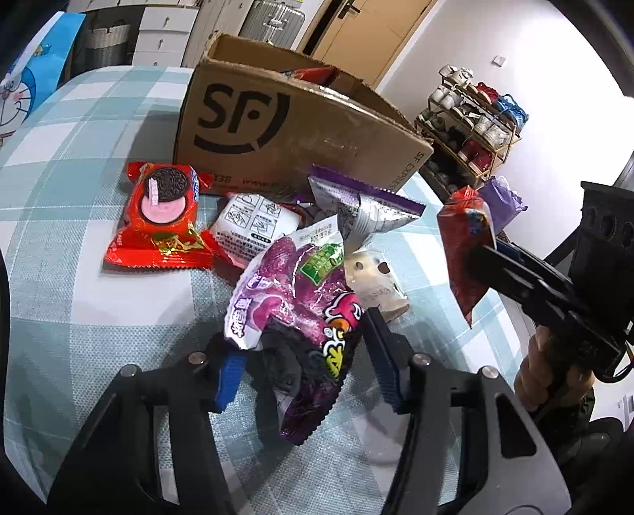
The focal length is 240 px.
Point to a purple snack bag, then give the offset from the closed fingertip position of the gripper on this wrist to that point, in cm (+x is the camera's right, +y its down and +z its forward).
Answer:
(293,301), offset (-0.6, -1.3, -3.2)

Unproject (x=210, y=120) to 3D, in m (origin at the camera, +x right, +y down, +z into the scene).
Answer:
(-0.060, -0.078, 0.124)

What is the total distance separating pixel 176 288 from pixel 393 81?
2933 mm

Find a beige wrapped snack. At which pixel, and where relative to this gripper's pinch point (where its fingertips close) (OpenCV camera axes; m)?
[377, 285], offset (0.049, -0.008, 0.042)

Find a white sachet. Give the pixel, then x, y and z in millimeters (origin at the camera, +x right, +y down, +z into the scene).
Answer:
[254, 230], at (-33, -11, 143)

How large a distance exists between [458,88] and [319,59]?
3.882ft

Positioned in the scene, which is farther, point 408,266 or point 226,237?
point 408,266

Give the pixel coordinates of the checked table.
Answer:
(79,206)

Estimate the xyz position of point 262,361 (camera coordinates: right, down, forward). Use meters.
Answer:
(-0.026, 0.061, 0.122)

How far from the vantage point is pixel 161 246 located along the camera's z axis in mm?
120

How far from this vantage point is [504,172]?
127.2 cm

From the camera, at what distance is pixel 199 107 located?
0.12 m

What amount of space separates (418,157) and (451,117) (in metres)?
1.68

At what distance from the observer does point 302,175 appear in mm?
183

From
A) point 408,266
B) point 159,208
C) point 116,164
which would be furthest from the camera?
point 408,266

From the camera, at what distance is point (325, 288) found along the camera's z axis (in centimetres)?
11.0

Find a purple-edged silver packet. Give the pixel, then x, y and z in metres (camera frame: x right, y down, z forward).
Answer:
(365,206), at (0.037, -0.029, 0.159)

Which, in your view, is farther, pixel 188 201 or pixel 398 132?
pixel 398 132

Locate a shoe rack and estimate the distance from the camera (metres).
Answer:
(468, 127), 1.178 metres

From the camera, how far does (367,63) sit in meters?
1.90

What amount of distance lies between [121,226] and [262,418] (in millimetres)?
145

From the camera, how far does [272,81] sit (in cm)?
11.4

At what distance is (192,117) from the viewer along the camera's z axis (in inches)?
4.64
